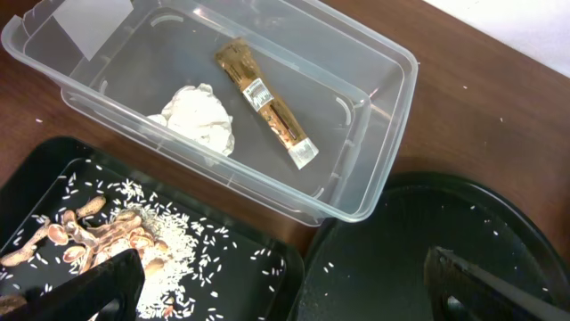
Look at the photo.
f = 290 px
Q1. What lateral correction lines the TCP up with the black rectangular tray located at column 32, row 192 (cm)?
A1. 24.0 centimetres to the left.

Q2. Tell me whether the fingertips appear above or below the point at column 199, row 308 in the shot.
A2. Above.

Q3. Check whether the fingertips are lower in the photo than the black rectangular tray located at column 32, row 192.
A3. Yes.

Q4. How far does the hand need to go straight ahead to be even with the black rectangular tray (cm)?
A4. 15.9 centimetres.

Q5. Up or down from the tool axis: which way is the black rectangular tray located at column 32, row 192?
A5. Down.

